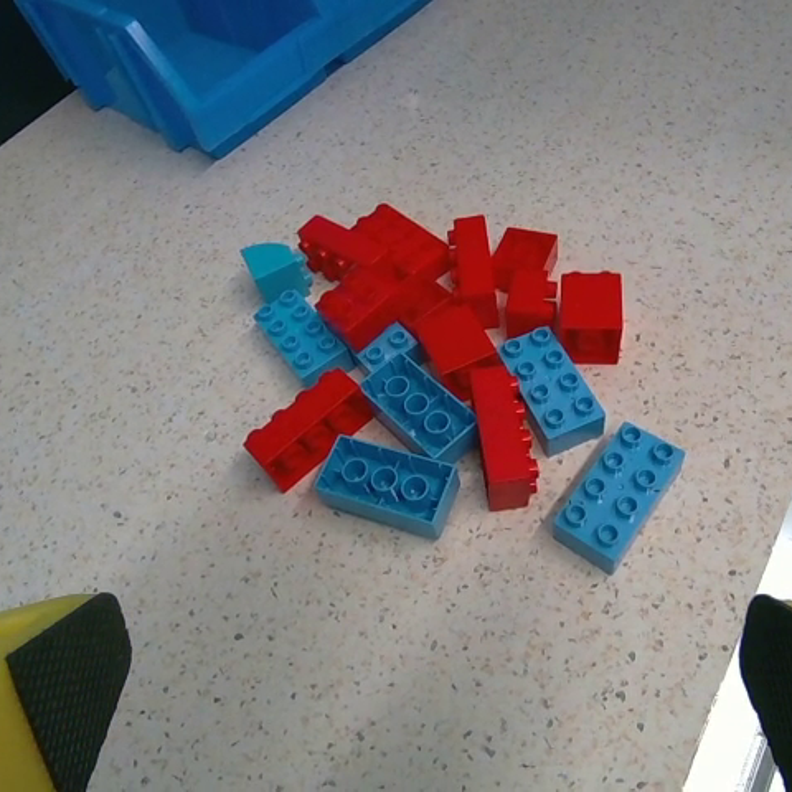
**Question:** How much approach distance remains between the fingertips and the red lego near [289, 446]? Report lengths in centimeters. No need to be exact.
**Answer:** about 20 centimeters

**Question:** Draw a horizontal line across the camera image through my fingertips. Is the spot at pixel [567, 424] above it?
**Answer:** yes

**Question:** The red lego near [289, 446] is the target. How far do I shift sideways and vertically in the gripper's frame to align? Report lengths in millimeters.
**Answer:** left: 72 millimeters, down: 95 millimeters

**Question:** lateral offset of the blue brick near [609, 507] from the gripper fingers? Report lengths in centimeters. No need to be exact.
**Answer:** right: 8 centimeters

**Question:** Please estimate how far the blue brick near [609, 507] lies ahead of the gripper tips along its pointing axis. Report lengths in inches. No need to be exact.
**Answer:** about 7 inches

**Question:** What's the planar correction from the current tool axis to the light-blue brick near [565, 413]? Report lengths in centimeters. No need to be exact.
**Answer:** right: 6 centimeters, down: 8 centimeters

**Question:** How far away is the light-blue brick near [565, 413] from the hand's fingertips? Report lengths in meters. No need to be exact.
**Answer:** about 0.23 meters

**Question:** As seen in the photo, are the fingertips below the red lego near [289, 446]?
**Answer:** yes

